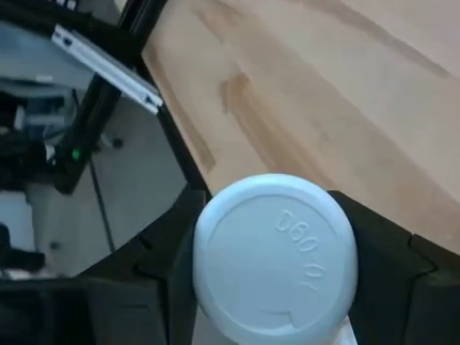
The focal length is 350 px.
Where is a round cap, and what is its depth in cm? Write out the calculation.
Location: (275, 250)
Edge pixels: (194, 259), (355, 259)
Apparent size = 355 - 194 = 161 px
Actual size ≈ 3.8 cm
Depth = focal length * actual size / apparent size = 350 * 3.8 / 161 = 8.3 cm
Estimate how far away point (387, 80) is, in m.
0.208
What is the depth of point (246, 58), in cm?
30.7
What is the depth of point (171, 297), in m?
0.067
